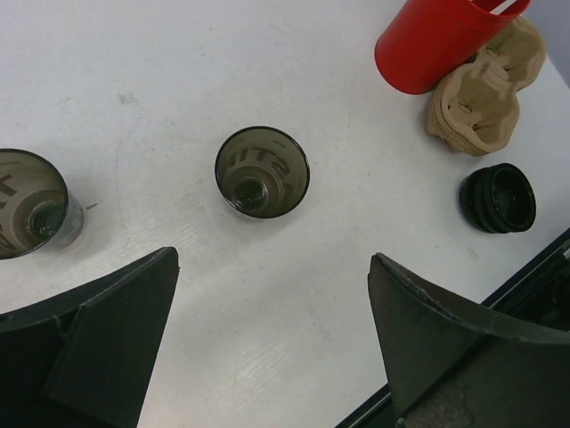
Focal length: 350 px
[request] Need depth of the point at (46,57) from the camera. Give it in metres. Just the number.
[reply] 0.385
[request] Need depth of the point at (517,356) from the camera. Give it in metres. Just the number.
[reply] 0.053
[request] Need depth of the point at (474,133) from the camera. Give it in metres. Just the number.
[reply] 0.425
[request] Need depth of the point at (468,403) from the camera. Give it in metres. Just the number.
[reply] 0.068
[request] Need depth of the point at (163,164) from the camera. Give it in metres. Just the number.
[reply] 0.395
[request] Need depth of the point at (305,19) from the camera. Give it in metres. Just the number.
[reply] 0.473
